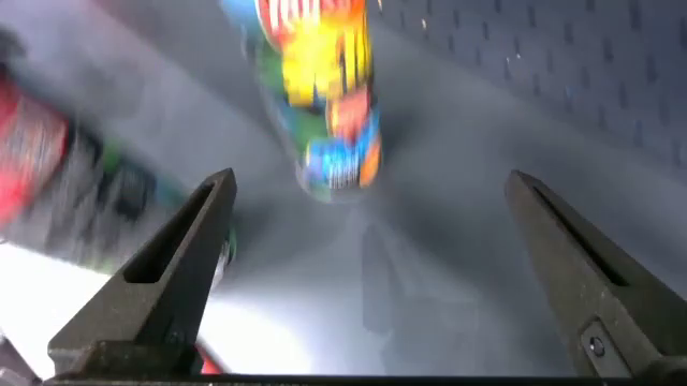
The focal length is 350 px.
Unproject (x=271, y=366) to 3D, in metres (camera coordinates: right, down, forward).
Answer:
(-0.043, 0.103, 0.210)

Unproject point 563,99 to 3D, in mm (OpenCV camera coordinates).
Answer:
(165, -72, 264)

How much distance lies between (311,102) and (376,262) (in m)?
0.115

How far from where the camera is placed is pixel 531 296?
21.5cm

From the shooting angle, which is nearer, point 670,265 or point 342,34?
point 342,34

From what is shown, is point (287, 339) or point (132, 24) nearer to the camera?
point (287, 339)

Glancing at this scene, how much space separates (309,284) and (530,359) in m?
0.136

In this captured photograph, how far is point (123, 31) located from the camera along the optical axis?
1.146ft

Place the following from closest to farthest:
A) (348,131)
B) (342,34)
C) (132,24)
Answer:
(342,34), (348,131), (132,24)

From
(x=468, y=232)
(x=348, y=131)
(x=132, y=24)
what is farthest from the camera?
(x=132, y=24)

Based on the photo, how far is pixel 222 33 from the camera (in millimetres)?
335

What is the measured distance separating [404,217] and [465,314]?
0.072m

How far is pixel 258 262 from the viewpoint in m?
0.237

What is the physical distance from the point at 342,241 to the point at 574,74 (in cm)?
20.0

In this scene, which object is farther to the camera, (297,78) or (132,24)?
(132,24)

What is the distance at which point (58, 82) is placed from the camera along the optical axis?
327mm

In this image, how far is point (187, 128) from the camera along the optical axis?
0.955 ft

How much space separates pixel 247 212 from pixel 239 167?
39mm

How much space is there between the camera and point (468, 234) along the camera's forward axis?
23.4 cm

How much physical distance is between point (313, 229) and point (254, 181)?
0.061 m

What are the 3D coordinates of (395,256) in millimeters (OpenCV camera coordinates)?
(34, 41, 230)

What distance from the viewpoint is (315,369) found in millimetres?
208

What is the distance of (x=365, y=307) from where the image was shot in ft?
0.718
